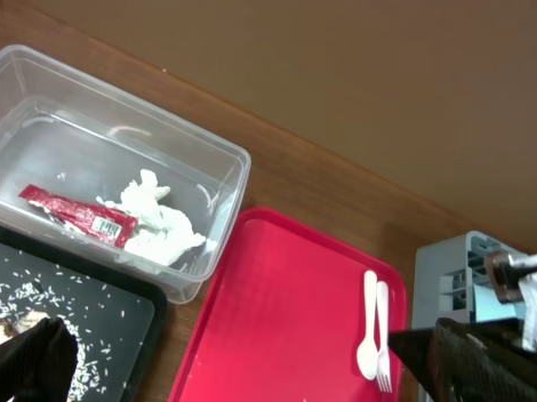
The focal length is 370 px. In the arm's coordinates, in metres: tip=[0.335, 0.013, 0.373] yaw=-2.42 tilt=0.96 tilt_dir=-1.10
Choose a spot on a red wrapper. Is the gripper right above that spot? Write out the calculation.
Red wrapper: pixel (101, 222)
Where the gripper would land: (137, 376)
Gap right in the image ≈ -0.067 m
Gap up in the image ≈ 0.167 m
Image right, in the arm's axes = (cos(yaw), sin(yaw)) = (cos(-2.42), sin(-2.42)) = (-0.751, -0.661)
Image up, in the arm's axes = (-sin(yaw), cos(yaw)) = (0.661, -0.751)
Move = gap right × image right + gap up × image up = -0.067 × (-0.751, -0.661) + 0.167 × (0.661, -0.751) = (0.161, -0.081) m
Goal = tip + move = (0.335, 0.013) + (0.161, -0.081) = (0.496, -0.068) m
Length of the move = √(0.161² + (-0.081)²) = 0.180 m
Lined up (within 0.02 m)? 0.180 ≥ 0.02, so no
